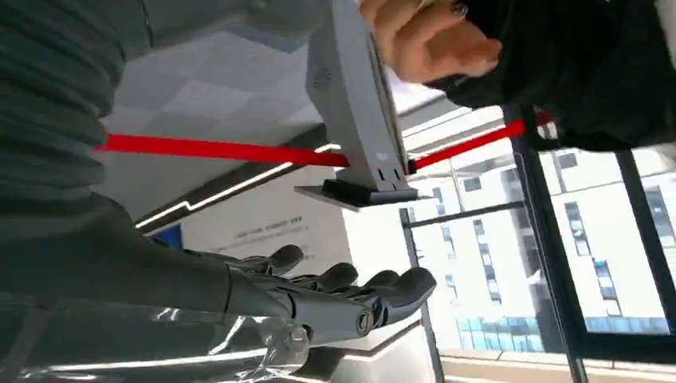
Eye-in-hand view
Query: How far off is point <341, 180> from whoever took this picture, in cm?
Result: 132.0 cm
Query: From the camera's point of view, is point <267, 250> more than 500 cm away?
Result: no
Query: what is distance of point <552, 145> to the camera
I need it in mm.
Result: 918 mm
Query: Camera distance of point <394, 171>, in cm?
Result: 141.2 cm
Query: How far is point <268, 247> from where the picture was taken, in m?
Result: 4.052 m
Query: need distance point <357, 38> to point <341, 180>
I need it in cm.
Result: 65.0 cm
